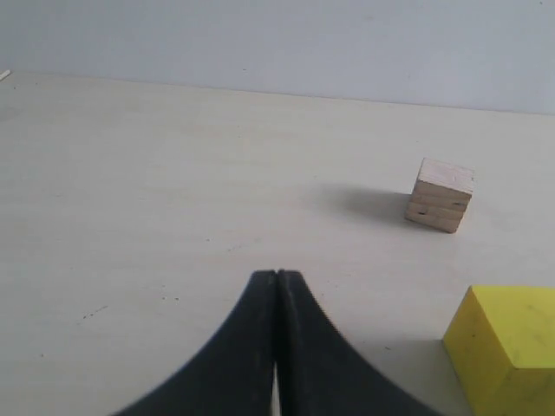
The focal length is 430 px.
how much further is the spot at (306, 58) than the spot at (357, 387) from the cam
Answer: 56.8 centimeters
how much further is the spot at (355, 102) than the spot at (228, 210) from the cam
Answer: 24.7 centimeters
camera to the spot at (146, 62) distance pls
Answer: 63.8 centimeters
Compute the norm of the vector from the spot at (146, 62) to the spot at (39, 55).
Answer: 15.3 centimeters
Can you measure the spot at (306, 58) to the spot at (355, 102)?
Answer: 10.4 centimeters
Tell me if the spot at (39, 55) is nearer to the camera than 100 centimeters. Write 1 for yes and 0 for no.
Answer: 1
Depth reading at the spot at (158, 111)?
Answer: 58.5 centimeters
